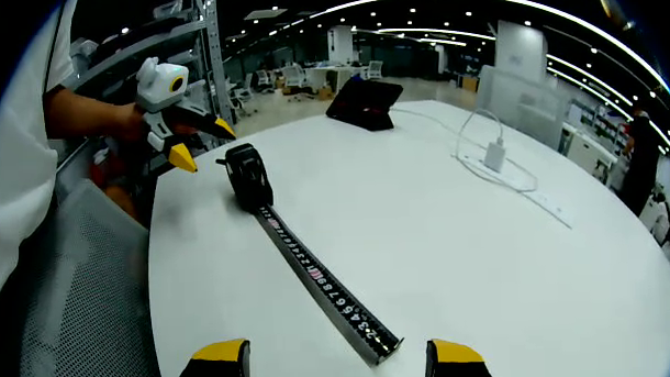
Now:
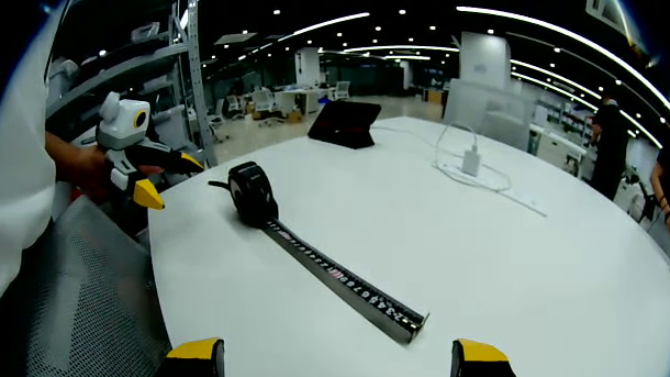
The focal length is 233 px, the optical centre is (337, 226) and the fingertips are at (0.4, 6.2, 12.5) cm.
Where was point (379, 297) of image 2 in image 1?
[355, 307]
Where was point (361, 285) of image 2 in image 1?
[339, 290]
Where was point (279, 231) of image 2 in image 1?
[270, 218]
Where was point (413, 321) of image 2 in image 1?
[386, 342]
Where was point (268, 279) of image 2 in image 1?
[249, 270]
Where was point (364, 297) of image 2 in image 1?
[338, 305]
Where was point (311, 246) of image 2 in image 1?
[297, 239]
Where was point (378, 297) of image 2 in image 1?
[354, 307]
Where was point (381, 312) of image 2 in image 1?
[352, 326]
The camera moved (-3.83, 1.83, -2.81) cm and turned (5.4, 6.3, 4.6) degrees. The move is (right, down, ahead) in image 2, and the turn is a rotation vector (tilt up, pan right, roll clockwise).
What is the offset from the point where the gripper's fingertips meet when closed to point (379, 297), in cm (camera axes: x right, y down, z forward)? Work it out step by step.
In image 1: (355, 307)
Lens distortion: small
With the camera's turn undone = (355, 307) rotated by (-5.4, -6.3, -4.6) degrees = (337, 331)
Disparity in x = 337 - 379 = -42 px
Pixels from centre = 337 - 337 = 0 px
Depth = (focal length · move right - pixels from centre · move ahead) / disparity = (233 · (-3.83) - 0 · (-2.81)) / (-42) = (-892.39 - 0) / (-42) = -892.39 / (-42) = 21.2 cm
Right of the camera ≈ 4.0 cm
Down from the camera ≈ 6.8 cm
Offset = (right, down, depth) - fingertips = (4.0, 6.8, 21.2) - (0.4, 6.2, 12.5) = (3.6, 0.6, 8.7) cm
Between the fingers? no
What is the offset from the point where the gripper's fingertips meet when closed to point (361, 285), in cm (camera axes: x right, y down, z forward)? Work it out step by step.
In image 1: (339, 290)
Lens distortion: small
With the camera's turn undone = (339, 290) rotated by (-5.4, -6.3, -4.6) degrees = (319, 315)
Disparity in x = 319 - 361 = -42 px
Pixels from centre = 319 - 337 = -18 px
Depth = (focal length · move right - pixels from centre · move ahead) / disparity = (233 · (-3.83) - (-18) · (-2.81)) / (-42) = (-892.39 - 50.58) / (-42) = -942.97 / (-42) = 22.5 cm
Right of the camera ≈ 2.4 cm
Down from the camera ≈ 5.9 cm
Offset = (right, down, depth) - fingertips = (2.4, 5.9, 22.5) - (0.4, 6.2, 12.5) = (2.0, -0.3, 10.0) cm
Between the fingers? no
